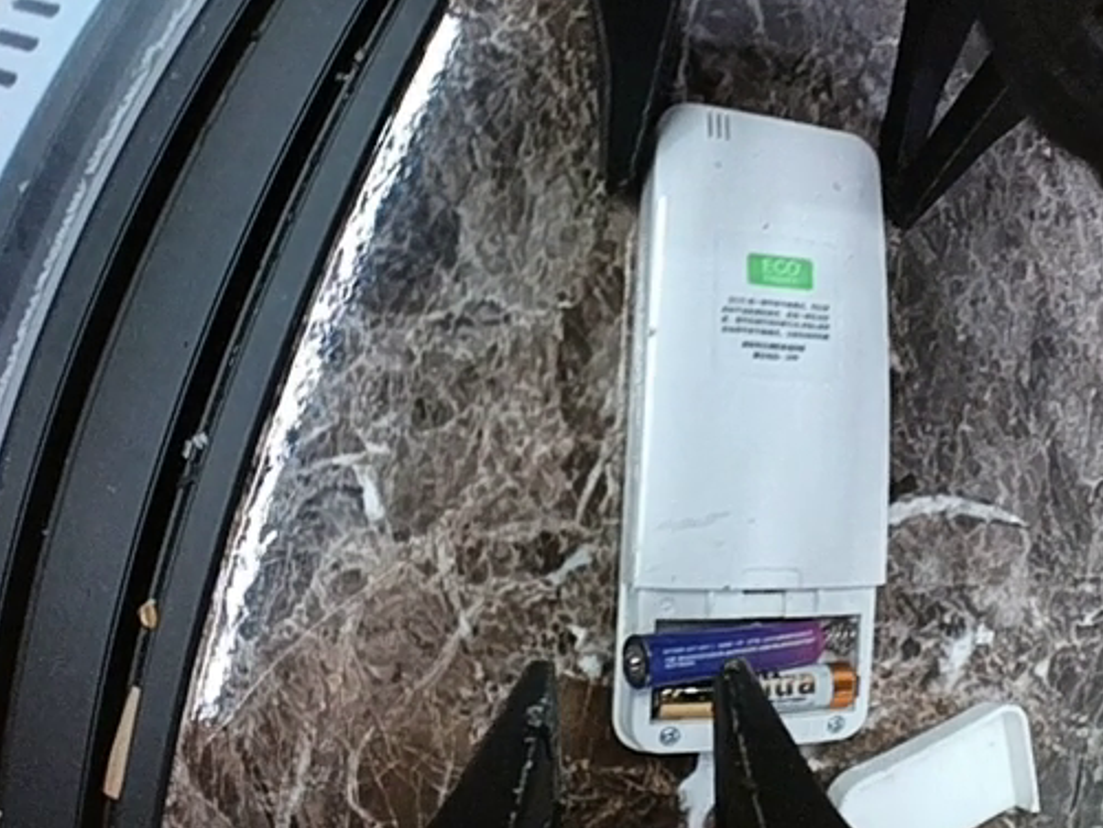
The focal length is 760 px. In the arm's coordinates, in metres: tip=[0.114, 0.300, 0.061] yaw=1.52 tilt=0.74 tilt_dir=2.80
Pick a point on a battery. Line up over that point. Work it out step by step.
Battery: at (681, 657)
Where the gripper would land: (570, 628)
Offset right in the image: about 0.016 m
Offset up in the image: about -0.002 m
Image right, in the arm's axes = (cos(yaw), sin(yaw)) = (cos(1.52), sin(1.52)) = (0.051, 0.999)
Image up, in the arm's axes = (-sin(yaw), cos(yaw)) = (-0.999, 0.051)
Move = offset right * image right + offset up * image up = 0.016 * (0.051, 0.999) + (-0.002) * (-0.999, 0.051) = (0.003, 0.016) m
Target = tip + move = (0.114, 0.300) + (0.003, 0.016) = (0.117, 0.316) m
Distance to move = sqrt(0.003^2 + 0.016^2) = 0.016 m
Lined up before the move (within 0.02 m)? 0.016 < 0.02, so yes
